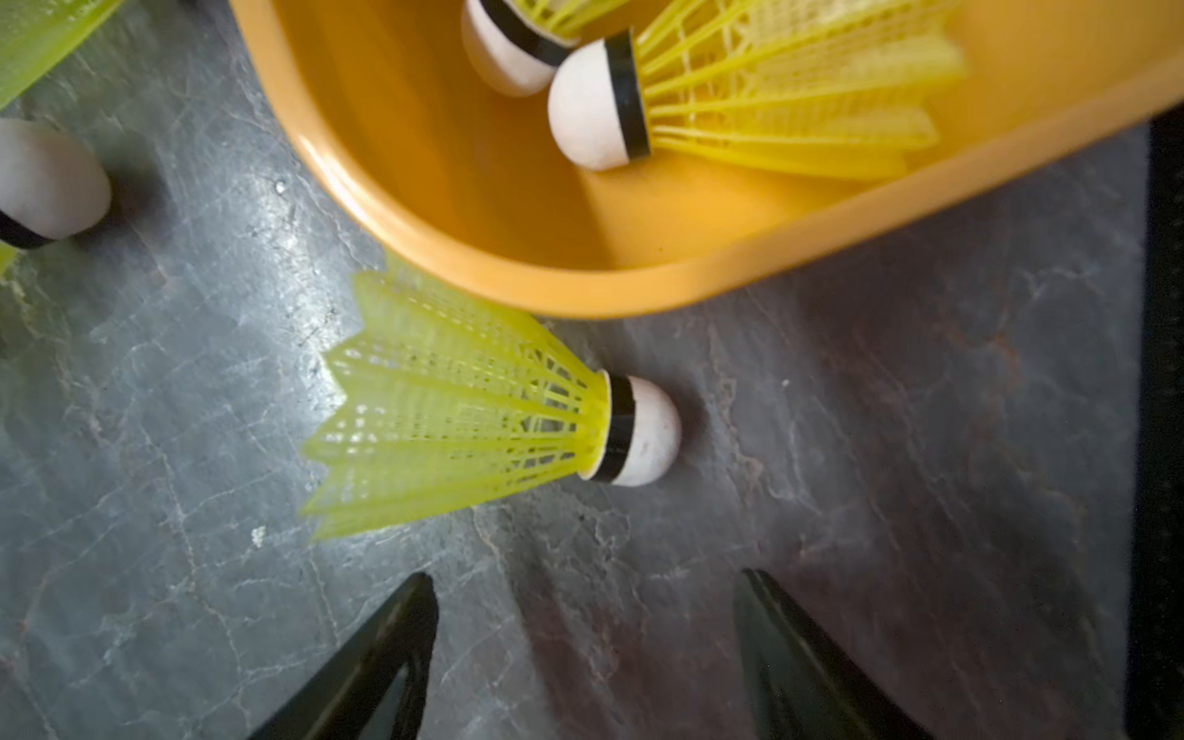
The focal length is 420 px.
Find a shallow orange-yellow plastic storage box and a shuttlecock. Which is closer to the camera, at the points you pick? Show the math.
Shallow orange-yellow plastic storage box: pixel (581, 224), depth ≈ 12.0 cm
Shuttlecock: pixel (787, 86), depth ≈ 8.2 cm
Depths: 8.2 < 12.0
Closer: shuttlecock
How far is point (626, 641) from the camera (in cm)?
12.3
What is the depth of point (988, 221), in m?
0.125
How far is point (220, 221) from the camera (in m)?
0.122
